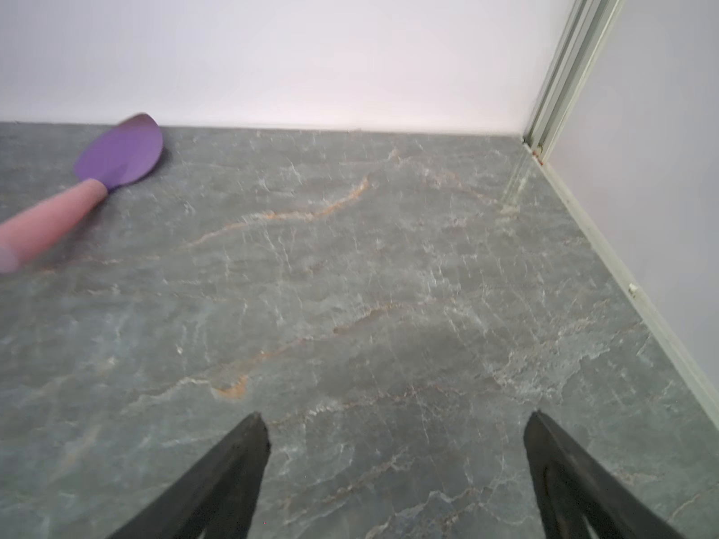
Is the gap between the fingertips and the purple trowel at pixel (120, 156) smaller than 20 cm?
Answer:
no
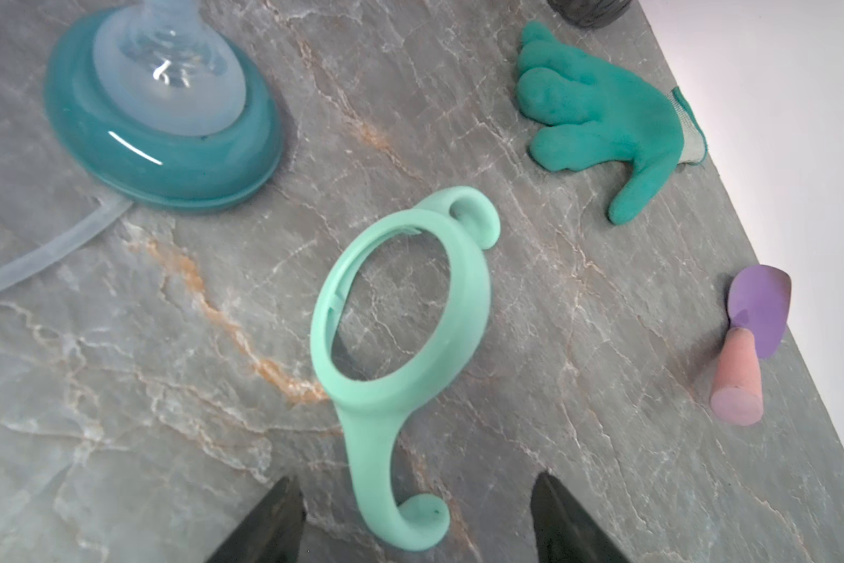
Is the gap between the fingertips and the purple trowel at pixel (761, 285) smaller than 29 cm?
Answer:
no
